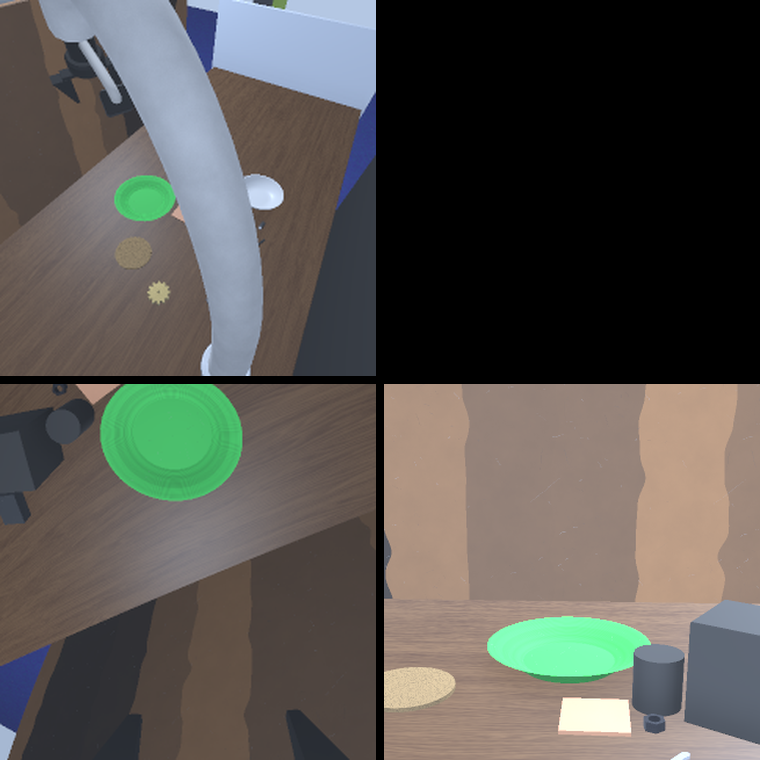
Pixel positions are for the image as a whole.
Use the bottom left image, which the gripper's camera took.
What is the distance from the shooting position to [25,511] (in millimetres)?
483

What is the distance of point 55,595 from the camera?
623 millimetres

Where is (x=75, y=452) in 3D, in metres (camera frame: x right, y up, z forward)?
(-0.146, 0.161, 0.423)

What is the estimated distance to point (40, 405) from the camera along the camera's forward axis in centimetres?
37.9

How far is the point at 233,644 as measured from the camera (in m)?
0.657

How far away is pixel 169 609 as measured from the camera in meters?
0.873

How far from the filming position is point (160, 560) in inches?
21.07

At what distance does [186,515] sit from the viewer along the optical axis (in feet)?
1.555

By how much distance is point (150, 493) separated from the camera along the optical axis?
432 mm

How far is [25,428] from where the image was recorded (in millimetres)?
329
